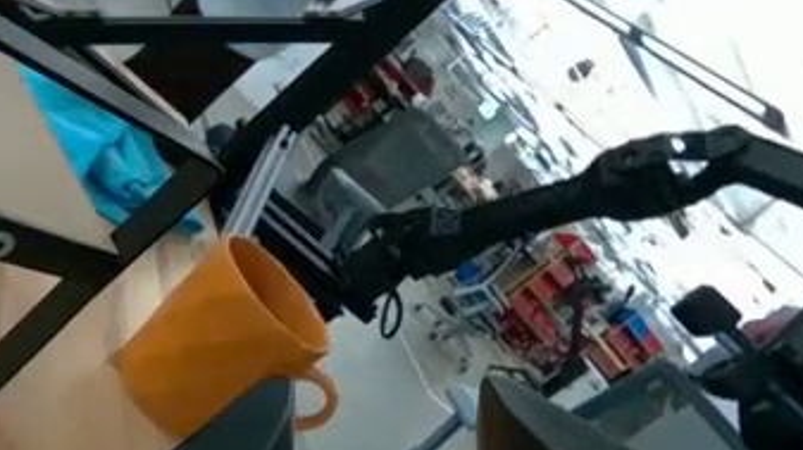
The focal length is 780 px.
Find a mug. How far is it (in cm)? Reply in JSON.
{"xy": [237, 332], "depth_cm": 42.1}
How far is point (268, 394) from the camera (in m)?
0.097
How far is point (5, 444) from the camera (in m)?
0.339
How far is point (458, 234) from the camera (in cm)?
93.8
